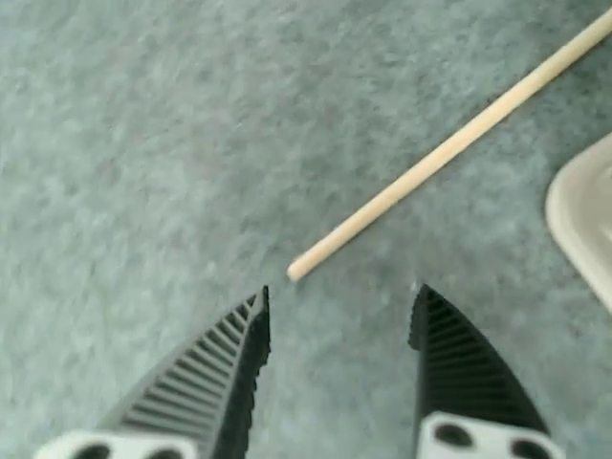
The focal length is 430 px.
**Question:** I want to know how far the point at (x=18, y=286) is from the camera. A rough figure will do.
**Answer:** ~18 cm

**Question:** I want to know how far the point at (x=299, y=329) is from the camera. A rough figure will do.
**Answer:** ~16 cm

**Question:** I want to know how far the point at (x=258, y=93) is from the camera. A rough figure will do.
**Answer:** ~16 cm

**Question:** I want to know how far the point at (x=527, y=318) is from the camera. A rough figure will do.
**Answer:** ~14 cm

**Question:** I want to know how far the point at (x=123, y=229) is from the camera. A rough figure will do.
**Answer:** ~17 cm

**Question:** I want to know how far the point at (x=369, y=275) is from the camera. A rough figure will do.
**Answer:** ~15 cm

